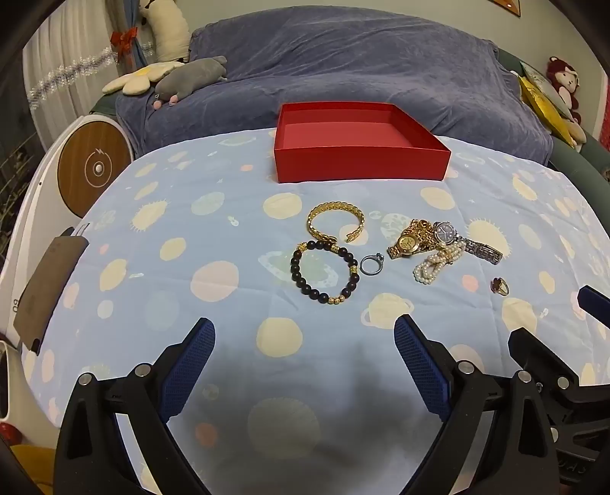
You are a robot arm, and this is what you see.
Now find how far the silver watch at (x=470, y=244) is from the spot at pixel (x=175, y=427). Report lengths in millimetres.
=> 321 millimetres
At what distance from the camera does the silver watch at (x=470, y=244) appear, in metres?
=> 0.211 metres
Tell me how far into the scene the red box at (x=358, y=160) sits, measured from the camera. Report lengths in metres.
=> 0.273 metres
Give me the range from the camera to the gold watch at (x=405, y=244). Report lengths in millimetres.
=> 210 millimetres
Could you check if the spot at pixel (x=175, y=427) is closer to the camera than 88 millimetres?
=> no
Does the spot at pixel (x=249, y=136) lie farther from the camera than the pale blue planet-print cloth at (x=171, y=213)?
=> yes
